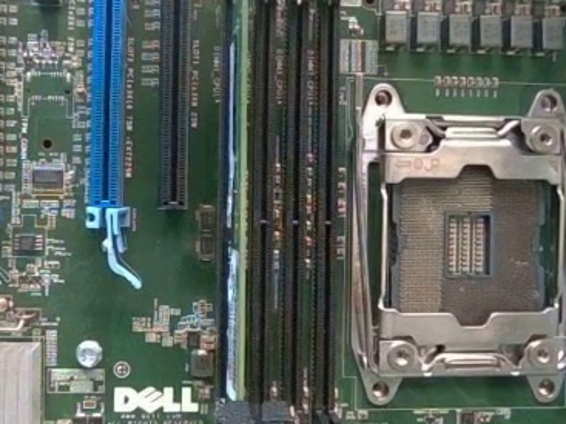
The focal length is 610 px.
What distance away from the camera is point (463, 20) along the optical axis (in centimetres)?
20.2

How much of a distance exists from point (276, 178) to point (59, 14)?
0.087 meters

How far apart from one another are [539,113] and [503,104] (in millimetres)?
13

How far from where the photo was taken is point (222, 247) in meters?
0.194

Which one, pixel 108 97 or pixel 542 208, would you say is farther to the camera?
pixel 542 208

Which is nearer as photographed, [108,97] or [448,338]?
[108,97]

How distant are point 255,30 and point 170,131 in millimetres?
43

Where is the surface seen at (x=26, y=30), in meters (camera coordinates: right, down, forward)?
(-0.082, -0.058, 0.185)

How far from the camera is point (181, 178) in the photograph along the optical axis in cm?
18.8

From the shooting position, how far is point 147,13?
191 millimetres

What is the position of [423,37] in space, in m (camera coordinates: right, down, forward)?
(0.045, -0.057, 0.200)

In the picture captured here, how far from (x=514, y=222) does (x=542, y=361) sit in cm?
4.6

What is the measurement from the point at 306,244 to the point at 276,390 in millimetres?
47

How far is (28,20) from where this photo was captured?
0.607ft

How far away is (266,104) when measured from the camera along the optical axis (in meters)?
0.195

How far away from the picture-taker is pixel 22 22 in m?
0.185

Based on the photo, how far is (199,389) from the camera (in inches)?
7.68

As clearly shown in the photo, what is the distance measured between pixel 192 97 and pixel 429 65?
7.9cm

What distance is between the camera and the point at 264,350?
194mm

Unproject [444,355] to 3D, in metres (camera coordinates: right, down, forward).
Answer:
(0.052, 0.046, 0.203)

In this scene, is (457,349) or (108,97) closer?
(108,97)
